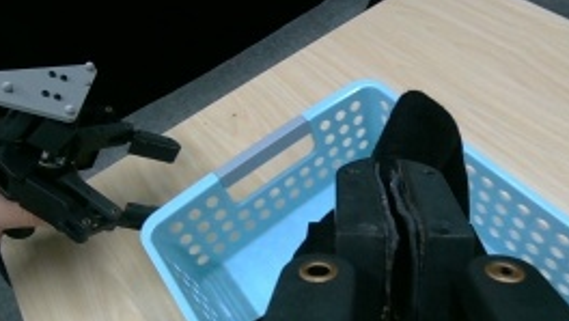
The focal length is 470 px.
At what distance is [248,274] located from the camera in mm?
379

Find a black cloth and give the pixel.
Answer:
[419, 134]

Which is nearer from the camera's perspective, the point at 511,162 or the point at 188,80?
the point at 511,162

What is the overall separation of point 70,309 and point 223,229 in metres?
0.15

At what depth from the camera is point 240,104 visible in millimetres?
514

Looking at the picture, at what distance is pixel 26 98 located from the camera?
0.31 metres

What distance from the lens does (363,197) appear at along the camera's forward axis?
0.09m

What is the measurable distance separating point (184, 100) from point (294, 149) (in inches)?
40.30

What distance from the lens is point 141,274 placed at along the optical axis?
1.341ft

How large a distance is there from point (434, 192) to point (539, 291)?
0.03 meters

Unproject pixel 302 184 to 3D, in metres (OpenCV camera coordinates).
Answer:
(0.016, 0.020, 0.392)

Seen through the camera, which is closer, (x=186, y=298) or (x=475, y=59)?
(x=186, y=298)

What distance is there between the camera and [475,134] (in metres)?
0.42

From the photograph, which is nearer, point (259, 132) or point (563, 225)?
point (563, 225)

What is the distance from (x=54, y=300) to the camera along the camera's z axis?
1.356 ft

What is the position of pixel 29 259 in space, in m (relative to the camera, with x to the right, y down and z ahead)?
(-0.225, 0.089, 0.446)

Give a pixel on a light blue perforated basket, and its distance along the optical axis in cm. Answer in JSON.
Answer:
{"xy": [259, 192], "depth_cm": 36.9}

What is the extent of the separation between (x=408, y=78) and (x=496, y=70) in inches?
3.57

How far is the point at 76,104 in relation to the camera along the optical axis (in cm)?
32.6
